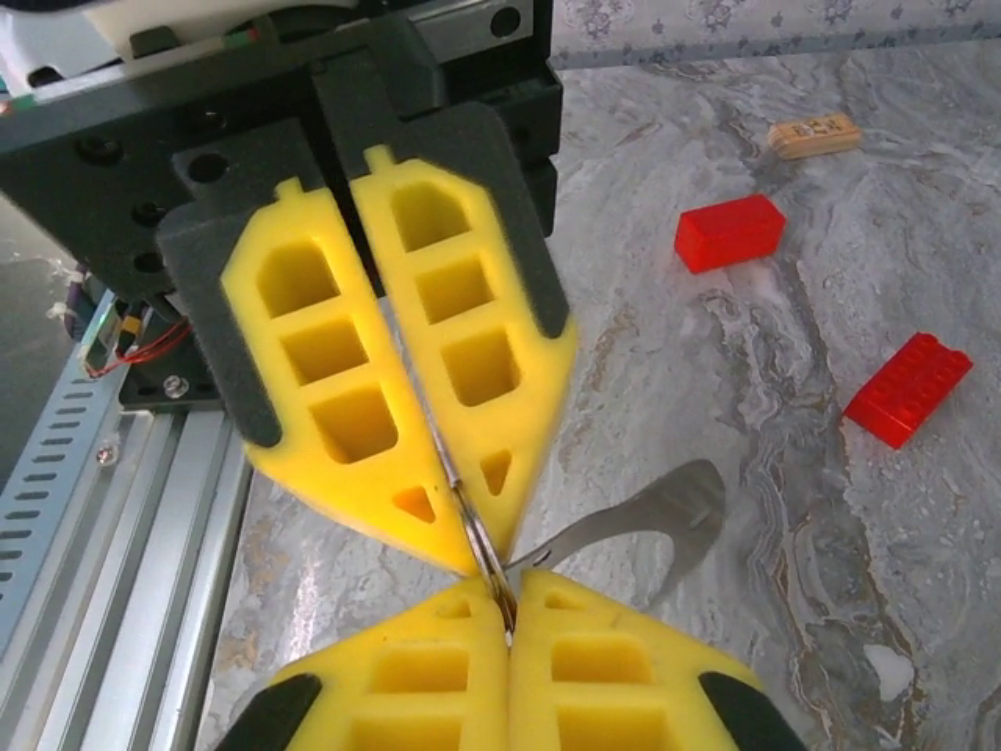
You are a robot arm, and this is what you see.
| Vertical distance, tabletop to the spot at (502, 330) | 21.4cm |
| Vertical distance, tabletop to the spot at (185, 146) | 23.0cm |
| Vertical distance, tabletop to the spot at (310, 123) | 22.9cm |
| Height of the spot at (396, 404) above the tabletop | 21.1cm |
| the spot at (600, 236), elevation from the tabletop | 0.0cm |
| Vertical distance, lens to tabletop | 28.5cm |
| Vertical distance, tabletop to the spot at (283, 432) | 21.2cm |
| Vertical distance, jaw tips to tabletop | 18.9cm |
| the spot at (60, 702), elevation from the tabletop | 0.0cm |
